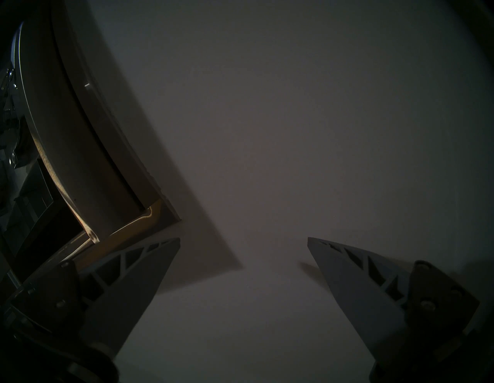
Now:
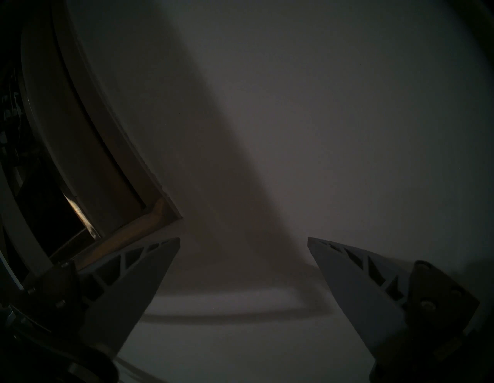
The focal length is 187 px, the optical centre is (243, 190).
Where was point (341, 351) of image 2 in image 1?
[342, 350]
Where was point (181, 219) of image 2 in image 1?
[180, 221]
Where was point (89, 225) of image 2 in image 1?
[87, 228]
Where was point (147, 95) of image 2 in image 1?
[145, 97]
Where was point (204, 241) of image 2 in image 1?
[204, 242]
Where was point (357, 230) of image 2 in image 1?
[356, 230]
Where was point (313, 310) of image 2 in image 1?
[313, 310]
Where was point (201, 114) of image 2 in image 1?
[199, 115]
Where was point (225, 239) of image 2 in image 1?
[225, 240]
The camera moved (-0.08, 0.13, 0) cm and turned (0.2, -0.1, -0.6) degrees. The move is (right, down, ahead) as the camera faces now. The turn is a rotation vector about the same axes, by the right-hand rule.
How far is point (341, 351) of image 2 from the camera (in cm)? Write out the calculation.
Match in image 1: (342, 350)
Lens distortion: too large to triangulate
Depth ≈ 22.5 cm
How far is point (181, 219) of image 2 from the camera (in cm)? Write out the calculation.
Match in image 1: (180, 221)
Lens distortion: small
Corrected for the turn = (180, 221) rotated by (-0.2, 0.1, 0.6) degrees = (180, 221)
Parallax in y = 221 - 219 = 2 px, too small to triangulate
Depth ≈ 17.3 cm
